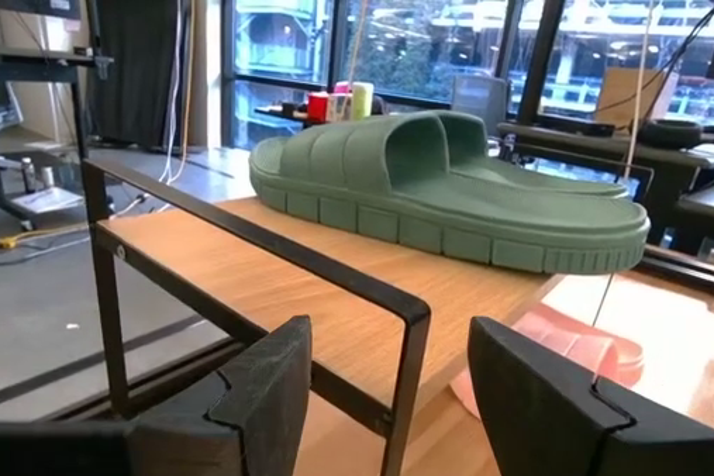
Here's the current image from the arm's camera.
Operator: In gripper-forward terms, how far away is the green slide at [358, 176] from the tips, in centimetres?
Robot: Something like 13.3cm.
